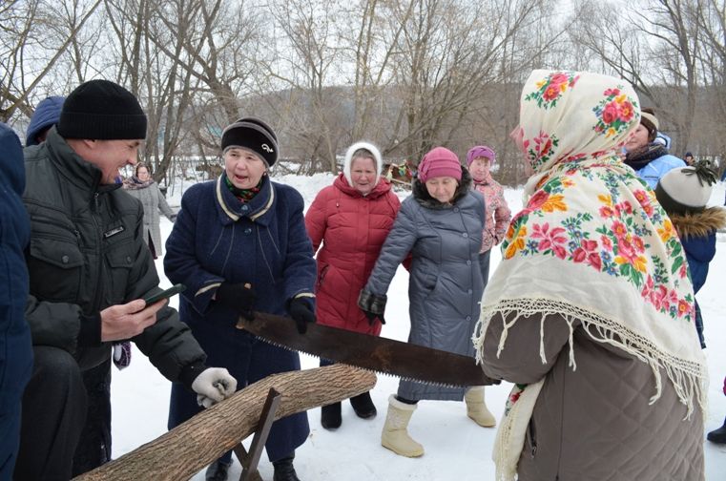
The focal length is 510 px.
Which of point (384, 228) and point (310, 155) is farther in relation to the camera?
point (310, 155)

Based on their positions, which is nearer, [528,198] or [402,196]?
[528,198]

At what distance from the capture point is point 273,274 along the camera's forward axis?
2.76 meters

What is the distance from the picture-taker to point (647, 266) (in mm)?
1529

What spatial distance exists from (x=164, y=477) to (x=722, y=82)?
2836 centimetres

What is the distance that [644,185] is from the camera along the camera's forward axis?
5.40 feet

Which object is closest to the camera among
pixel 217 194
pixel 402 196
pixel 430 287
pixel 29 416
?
pixel 29 416

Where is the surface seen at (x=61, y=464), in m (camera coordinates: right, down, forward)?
(-0.95, 0.71, 1.61)

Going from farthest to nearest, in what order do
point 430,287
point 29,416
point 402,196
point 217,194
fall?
point 402,196 → point 430,287 → point 217,194 → point 29,416

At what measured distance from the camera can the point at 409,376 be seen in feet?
10.1

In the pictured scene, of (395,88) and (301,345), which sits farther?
(395,88)

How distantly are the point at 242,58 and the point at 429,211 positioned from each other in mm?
14345

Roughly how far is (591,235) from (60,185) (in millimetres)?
1779

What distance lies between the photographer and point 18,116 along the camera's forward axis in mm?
8078

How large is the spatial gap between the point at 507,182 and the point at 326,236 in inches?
747

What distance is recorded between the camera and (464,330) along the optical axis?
11.2ft

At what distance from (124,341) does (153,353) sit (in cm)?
14

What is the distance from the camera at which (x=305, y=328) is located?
273cm

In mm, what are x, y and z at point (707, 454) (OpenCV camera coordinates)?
(2217, 1379, 3268)

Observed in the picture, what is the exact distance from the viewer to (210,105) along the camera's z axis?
610 inches

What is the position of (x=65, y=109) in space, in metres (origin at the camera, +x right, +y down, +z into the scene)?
(-1.08, -0.48, 1.84)

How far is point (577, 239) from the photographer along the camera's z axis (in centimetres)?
145

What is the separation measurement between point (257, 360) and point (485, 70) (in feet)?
55.7
